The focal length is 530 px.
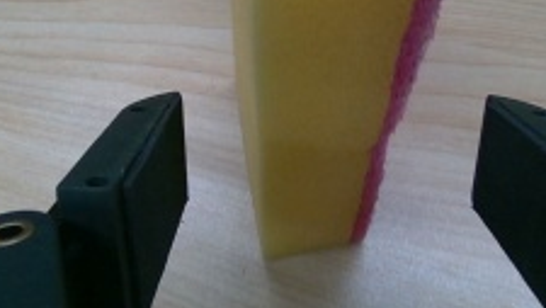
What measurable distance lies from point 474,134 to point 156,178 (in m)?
0.12

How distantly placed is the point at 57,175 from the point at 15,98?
0.04m

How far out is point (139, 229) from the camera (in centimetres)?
7.7

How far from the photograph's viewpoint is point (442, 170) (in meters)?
0.17

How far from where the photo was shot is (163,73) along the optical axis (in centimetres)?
19.1

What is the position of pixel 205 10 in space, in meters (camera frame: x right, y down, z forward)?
(-0.027, -0.057, 0.208)

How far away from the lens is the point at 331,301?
0.484ft

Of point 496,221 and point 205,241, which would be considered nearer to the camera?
point 496,221

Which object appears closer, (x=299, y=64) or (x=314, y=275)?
(x=299, y=64)

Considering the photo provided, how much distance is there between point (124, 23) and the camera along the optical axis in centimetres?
20.5

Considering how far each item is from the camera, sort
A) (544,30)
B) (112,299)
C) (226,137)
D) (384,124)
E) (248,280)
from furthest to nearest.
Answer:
(544,30)
(226,137)
(248,280)
(384,124)
(112,299)

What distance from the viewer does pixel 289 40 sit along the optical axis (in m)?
0.08

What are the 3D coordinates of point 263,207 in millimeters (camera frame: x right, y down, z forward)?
(-2, 12, 126)

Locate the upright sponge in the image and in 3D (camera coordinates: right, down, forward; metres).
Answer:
(333, 30), at (0.009, -0.019, 0.078)

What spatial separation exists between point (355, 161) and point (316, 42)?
0.04 m

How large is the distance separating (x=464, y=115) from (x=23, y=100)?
154 mm

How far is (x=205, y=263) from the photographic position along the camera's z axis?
15.4 cm

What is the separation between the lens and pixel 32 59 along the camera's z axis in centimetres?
19.6
